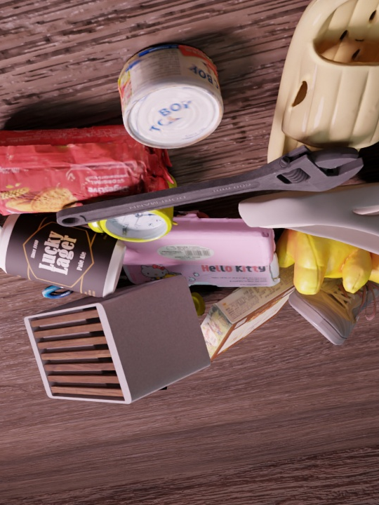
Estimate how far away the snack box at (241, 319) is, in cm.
91.0
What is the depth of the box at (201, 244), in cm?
77.9
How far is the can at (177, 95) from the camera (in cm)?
54.3
